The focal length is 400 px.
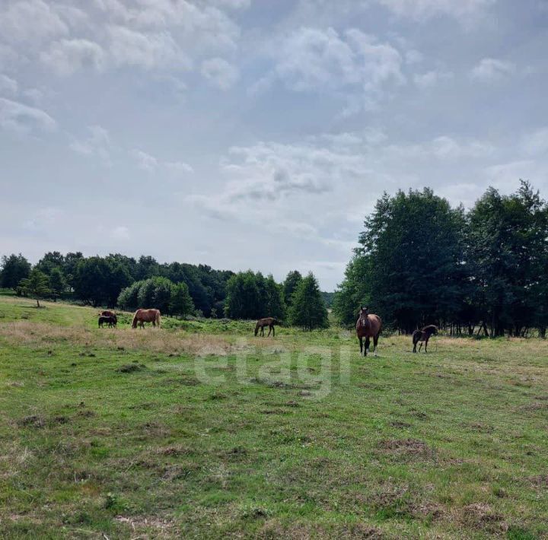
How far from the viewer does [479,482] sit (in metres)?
6.25

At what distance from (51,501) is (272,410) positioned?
5500 mm

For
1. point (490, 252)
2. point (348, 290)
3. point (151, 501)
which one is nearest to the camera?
point (151, 501)

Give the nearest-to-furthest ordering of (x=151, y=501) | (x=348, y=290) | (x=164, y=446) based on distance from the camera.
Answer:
(x=151, y=501), (x=164, y=446), (x=348, y=290)

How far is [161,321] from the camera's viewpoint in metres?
46.2

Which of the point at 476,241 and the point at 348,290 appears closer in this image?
the point at 476,241

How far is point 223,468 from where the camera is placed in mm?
6570

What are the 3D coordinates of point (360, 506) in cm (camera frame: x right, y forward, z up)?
(118, 542, -324)

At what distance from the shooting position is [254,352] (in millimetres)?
20781

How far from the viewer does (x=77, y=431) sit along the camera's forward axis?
8.17 m

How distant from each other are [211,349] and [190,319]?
56220 millimetres

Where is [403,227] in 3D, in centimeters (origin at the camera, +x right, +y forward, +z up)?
(1627, 4994, 533)

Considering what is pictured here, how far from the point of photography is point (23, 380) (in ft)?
42.3

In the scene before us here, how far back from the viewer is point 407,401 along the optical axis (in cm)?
1173

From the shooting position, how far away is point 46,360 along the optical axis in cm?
1644

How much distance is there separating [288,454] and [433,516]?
270 centimetres

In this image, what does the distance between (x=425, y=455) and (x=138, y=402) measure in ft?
23.7

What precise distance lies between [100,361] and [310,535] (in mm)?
14199

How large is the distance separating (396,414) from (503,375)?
908cm

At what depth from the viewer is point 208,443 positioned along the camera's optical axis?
7.69m

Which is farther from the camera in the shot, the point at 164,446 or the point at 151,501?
the point at 164,446

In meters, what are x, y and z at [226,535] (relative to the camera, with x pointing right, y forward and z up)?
(-0.57, 4.71, -3.15)

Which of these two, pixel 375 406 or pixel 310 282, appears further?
pixel 310 282
